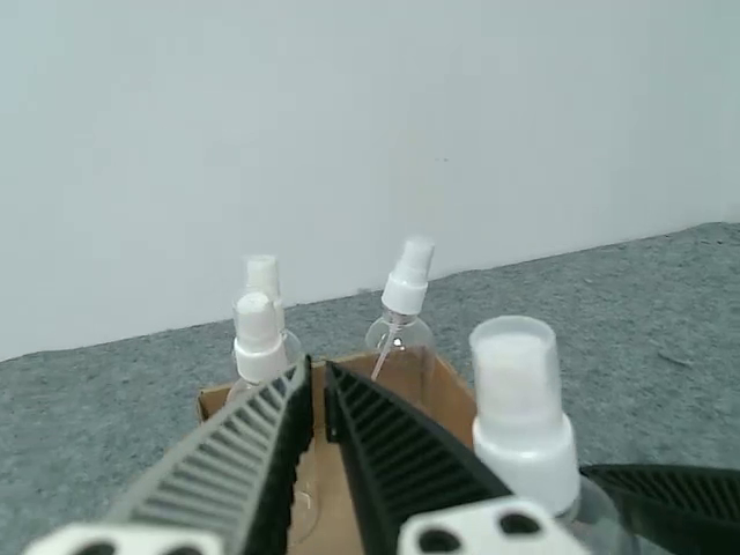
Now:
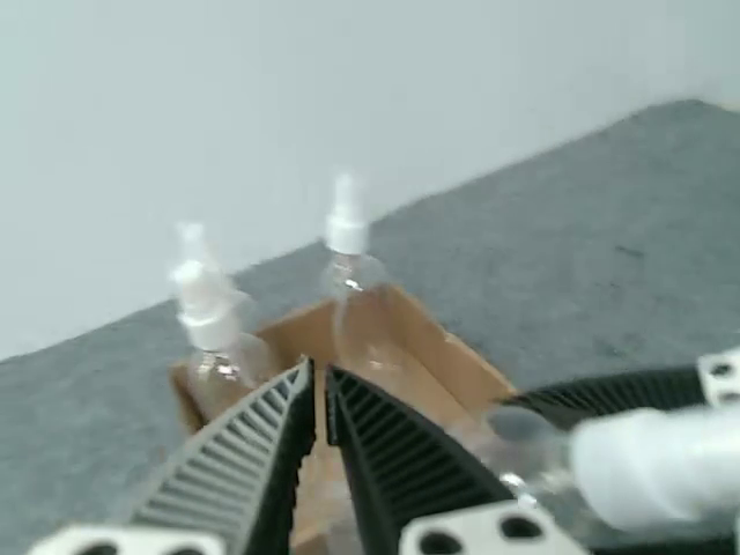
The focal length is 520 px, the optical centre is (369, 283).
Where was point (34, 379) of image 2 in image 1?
[59, 377]
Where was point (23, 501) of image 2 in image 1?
[25, 499]
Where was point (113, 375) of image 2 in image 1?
[139, 388]
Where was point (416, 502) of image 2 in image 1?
on the gripper
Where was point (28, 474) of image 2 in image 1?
[35, 473]
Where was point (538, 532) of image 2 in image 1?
on the gripper
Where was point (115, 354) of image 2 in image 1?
[144, 367]
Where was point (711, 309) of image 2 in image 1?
out of view
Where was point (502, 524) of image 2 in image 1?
on the gripper
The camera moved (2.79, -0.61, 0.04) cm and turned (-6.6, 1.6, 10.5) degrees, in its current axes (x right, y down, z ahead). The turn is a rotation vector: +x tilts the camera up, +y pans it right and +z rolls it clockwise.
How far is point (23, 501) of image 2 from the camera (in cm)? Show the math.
Match in image 1: (25, 499)
Lens distortion: small
With the camera's turn undone = (25, 499) rotated by (6.6, -1.6, -10.5) degrees = (59, 493)
Disparity in x = 59 - 23 = 36 px
Pixels from centre = 59 - 369 = -310 px
Depth = (focal length × move right - pixels from centre × move ahead) / disparity = (520 × 2.79 - (-310) × 0.04) / 36 = (1450.8 - (-12.4)) / 36 = 1463.2 / 36 = 40.6 cm
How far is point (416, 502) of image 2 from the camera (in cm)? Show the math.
Match in image 1: it moves with the camera, so can't triangulate
Depth ≈ 8.4 cm
